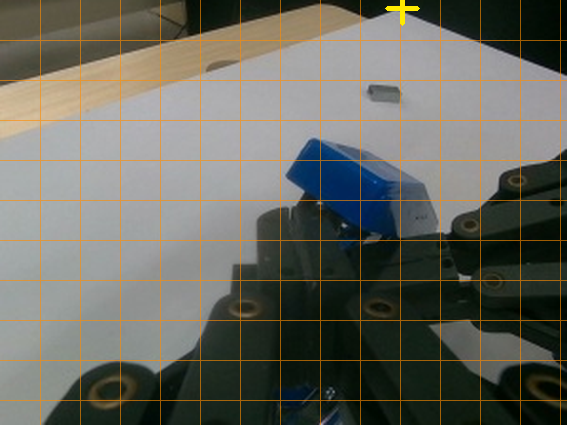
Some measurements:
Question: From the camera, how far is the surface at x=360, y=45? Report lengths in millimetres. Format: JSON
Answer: {"estimate_mm": 406}

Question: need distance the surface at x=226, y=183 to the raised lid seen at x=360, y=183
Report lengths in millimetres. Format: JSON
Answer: {"estimate_mm": 134}

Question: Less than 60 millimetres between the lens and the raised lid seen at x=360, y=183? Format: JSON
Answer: {"estimate": false}

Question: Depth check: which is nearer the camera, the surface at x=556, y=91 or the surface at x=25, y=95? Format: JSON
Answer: {"estimate": "surface at x=25, y=95"}

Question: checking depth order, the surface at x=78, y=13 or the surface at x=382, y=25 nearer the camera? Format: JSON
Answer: {"estimate": "surface at x=382, y=25"}

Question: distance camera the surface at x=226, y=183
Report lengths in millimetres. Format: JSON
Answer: {"estimate_mm": 234}

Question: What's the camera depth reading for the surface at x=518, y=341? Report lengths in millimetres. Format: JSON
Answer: {"estimate_mm": 192}

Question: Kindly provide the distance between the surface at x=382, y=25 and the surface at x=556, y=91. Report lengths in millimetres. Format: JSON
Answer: {"estimate_mm": 180}

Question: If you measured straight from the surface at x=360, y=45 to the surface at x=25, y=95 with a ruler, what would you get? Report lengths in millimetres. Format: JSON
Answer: {"estimate_mm": 300}

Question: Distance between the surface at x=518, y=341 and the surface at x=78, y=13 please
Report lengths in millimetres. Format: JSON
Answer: {"estimate_mm": 1527}

